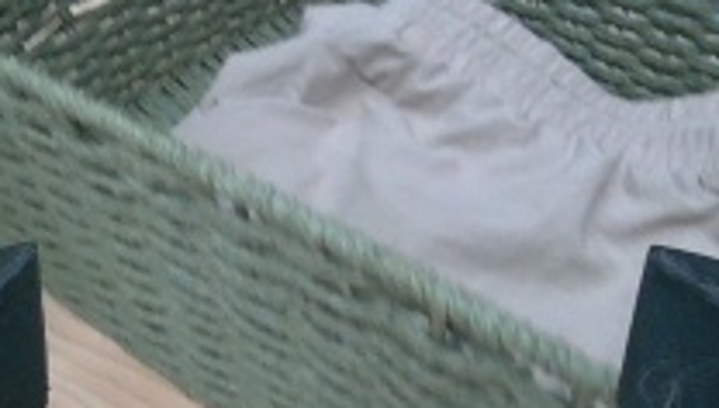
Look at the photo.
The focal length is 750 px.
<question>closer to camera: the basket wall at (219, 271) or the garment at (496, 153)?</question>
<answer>the basket wall</answer>
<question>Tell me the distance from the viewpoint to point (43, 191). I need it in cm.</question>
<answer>23.1 cm</answer>
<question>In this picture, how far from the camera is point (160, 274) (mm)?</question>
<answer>212 mm</answer>
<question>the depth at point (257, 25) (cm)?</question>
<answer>43.6 cm</answer>
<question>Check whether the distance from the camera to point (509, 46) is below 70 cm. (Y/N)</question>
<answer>Y</answer>
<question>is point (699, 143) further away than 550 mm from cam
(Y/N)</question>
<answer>N</answer>
